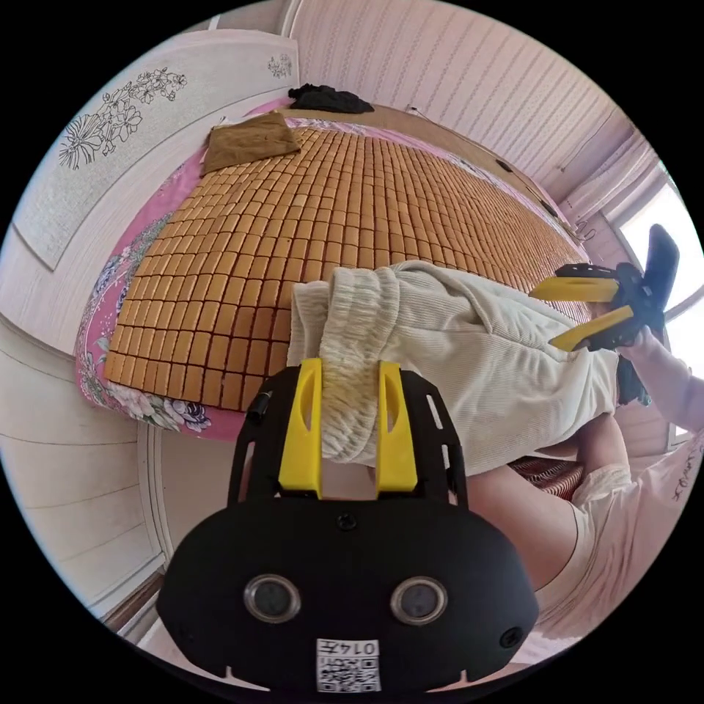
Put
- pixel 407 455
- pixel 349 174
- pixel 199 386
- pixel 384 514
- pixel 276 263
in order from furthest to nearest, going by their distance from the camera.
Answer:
pixel 349 174 > pixel 276 263 > pixel 199 386 > pixel 407 455 > pixel 384 514

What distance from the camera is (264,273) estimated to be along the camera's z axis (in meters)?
0.246

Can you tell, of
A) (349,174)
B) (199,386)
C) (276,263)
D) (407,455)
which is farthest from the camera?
(349,174)

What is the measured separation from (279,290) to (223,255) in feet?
0.355

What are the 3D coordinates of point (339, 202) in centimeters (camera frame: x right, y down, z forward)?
(-2.7, -28.6, 31.1)

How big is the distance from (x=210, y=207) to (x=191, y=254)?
119 mm

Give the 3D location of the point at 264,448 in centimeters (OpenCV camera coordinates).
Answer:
(-3.4, 3.3, 6.9)

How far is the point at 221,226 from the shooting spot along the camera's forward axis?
248 millimetres

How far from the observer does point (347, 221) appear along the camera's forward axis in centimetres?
29.8

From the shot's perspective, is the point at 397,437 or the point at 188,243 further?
the point at 188,243

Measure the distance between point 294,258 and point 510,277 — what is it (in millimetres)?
456

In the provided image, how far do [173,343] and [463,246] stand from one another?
1.696 ft

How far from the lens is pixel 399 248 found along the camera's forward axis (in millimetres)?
303

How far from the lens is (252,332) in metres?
0.223

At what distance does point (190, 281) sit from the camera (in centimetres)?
21.9

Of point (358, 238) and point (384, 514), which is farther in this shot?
point (358, 238)

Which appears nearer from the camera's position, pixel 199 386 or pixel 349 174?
pixel 199 386

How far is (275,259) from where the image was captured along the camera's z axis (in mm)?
253

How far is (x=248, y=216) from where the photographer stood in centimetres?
26.1

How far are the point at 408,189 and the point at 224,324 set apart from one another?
0.479 metres

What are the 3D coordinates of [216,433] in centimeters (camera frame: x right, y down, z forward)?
(-17.3, 9.1, 21.5)

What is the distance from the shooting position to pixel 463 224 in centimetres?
38.8

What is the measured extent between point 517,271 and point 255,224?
0.579 meters
